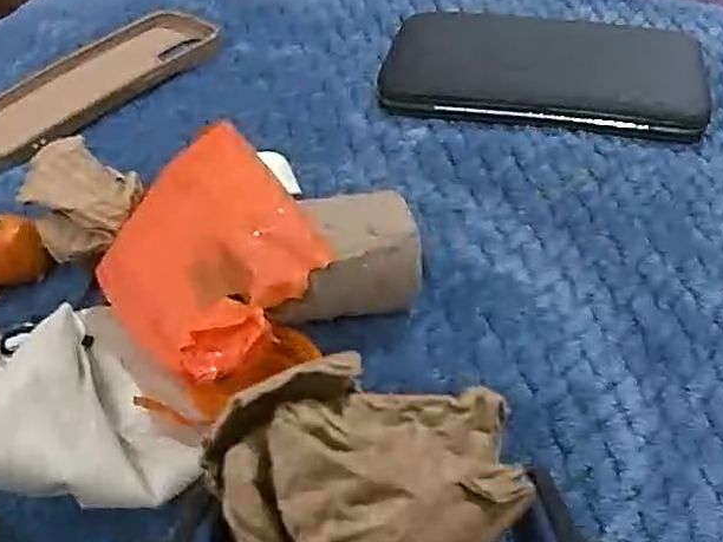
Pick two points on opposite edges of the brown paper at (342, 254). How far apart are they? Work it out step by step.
Physical size ≈ 3.8 cm
Edges: (336, 196), (350, 315)
Size in pixels = √((350 - 336)² + (315 - 196)²) = 120 px
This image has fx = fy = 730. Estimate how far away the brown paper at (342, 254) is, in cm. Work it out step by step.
Depth = focal length × physical size / size in pixels = 730 × 3.8 / 120 = 23.1 cm
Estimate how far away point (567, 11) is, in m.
0.37
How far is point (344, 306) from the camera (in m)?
0.22
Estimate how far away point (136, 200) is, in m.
0.27
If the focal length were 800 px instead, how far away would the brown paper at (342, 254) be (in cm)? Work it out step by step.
Depth = focal length × physical size / size in pixels = 800 × 3.8 / 120 = 25.3 cm
